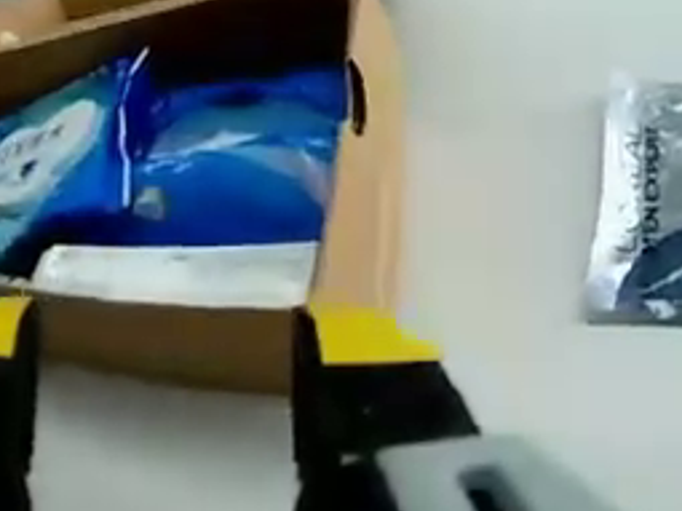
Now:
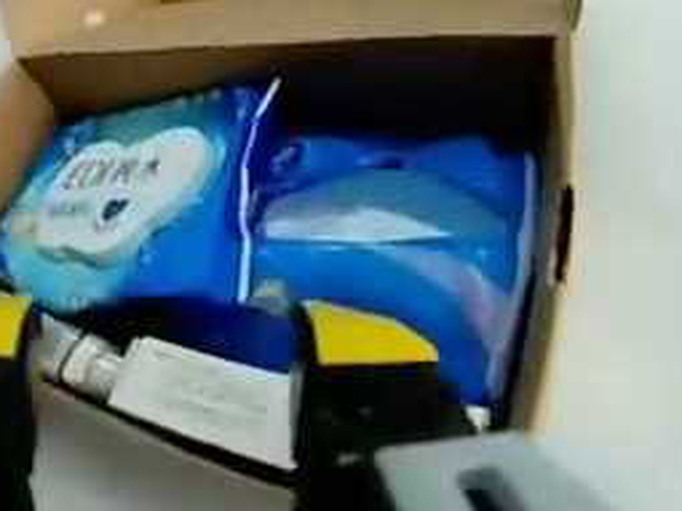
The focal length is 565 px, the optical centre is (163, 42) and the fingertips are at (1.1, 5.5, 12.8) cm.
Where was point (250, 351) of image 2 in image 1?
[136, 239]
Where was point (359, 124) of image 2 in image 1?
[219, 75]
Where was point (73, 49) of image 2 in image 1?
out of view
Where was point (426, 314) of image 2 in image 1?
[276, 196]
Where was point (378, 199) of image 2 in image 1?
[235, 123]
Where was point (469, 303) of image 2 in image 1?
[304, 179]
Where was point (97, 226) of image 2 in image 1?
[15, 183]
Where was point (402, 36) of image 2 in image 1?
out of view
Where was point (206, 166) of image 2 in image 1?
[97, 121]
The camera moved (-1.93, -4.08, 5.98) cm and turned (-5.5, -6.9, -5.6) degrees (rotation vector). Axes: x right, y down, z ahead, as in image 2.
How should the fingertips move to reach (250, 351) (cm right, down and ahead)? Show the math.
Same point in image 1: (136, 239)
Lens distortion: too large to triangulate
Estimated depth ~ 17.3 cm
Right of the camera ~ 3.0 cm
Down from the camera ~ 10.7 cm
From the fingertips = (right, down, depth) - fingertips = (3.0, 10.7, 17.3) - (1.1, 5.5, 12.8) = (1.9, 5.2, 4.5) cm
If I closed now, would that point be between the fingertips? no
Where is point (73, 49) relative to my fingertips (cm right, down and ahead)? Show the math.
Same point in image 1: out of view, so can't triangulate
Estimated depth ~ 31.0 cm
Right of the camera = (x - centre x) * depth / focal length = (73 - 163) * 31.0 / 565 = -4.9 cm
Down from the camera = (y - centre y) * depth / focal length = (49 - 42) * 31.0 / 565 = 0.4 cm
From the fingertips = (right, down, depth) - fingertips = (-4.9, 0.4, 31.0) - (1.1, 5.5, 12.8) = (-6.0, -5.1, 18.2) cm
If I closed now, would that point be between the fingertips? no
